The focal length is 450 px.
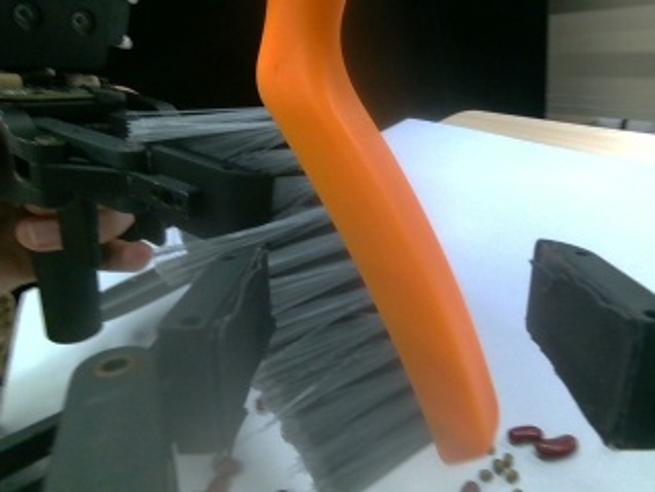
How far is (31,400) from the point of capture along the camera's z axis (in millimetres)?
315

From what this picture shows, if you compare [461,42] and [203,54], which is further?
[461,42]

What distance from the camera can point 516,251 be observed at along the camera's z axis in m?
0.30

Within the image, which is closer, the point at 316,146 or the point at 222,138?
the point at 316,146

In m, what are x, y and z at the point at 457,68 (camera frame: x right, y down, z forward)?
(0.351, -0.477, 1.170)

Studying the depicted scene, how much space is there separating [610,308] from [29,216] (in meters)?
0.21

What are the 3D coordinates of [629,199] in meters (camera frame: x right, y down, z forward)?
(0.221, -0.034, 0.308)

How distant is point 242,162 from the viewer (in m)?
0.14

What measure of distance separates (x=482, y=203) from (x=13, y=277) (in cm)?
31.6

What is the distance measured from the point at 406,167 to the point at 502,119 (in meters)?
0.19

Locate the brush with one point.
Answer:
[379,257]

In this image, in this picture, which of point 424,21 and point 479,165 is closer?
point 479,165

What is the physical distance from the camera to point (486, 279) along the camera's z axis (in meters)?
0.28

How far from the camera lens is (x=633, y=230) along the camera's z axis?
0.28 meters

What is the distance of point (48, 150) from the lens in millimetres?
132

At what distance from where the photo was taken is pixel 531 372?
0.21 meters

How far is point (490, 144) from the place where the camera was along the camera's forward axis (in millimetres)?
460

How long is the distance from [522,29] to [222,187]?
132.8 cm
